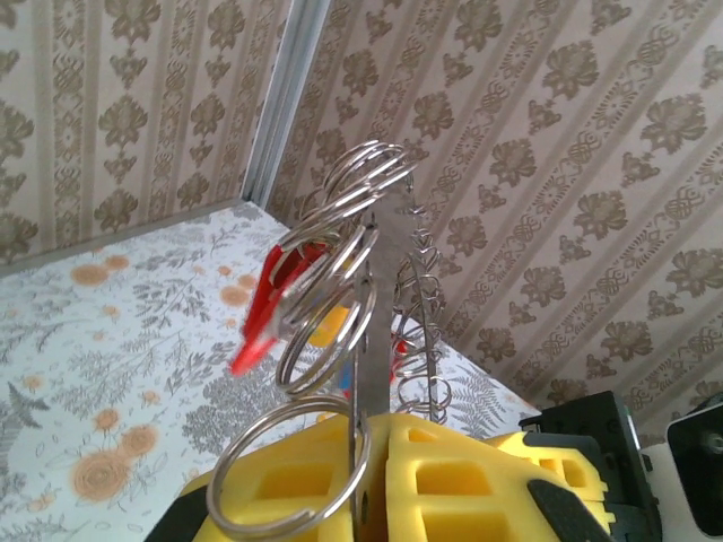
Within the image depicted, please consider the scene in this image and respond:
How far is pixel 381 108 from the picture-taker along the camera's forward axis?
0.71 m

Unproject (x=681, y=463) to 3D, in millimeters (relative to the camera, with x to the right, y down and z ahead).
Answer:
(128, 78, 176)

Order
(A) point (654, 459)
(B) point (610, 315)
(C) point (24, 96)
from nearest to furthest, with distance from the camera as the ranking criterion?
(A) point (654, 459) → (C) point (24, 96) → (B) point (610, 315)

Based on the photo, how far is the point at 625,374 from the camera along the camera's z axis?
2.171 ft

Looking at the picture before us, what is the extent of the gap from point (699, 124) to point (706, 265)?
180mm

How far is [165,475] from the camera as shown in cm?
40.9

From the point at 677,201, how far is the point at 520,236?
0.20m

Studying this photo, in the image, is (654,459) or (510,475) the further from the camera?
(654,459)

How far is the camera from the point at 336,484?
0.06 m

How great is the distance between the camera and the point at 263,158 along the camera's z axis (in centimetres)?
83.6

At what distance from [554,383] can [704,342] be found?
216mm

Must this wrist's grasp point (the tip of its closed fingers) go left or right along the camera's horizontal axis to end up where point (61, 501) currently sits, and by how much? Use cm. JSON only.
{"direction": "left", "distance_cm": 25.5}

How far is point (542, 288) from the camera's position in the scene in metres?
0.68

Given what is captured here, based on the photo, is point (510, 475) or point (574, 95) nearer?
point (510, 475)

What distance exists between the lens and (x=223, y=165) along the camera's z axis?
0.78 meters

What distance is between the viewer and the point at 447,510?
58 mm

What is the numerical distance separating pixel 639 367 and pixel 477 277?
27.2cm

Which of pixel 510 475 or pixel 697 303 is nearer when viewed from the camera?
pixel 510 475

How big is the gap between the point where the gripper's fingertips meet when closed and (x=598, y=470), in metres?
0.14

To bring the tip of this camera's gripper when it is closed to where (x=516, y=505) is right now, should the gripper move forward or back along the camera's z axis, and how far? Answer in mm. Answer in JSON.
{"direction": "back", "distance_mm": 35}

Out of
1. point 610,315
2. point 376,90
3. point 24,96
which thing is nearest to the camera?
point 24,96

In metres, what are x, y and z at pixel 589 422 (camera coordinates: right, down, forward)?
(0.110, 0.074, 0.215)

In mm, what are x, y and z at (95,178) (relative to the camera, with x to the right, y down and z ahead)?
(-358, -123, 578)

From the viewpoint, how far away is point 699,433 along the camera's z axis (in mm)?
170

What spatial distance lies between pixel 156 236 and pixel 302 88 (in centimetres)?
35.3

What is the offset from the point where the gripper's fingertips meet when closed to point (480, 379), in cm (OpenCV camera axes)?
(18.0, 13.7, 60.1)

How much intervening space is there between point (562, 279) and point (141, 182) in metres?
0.64
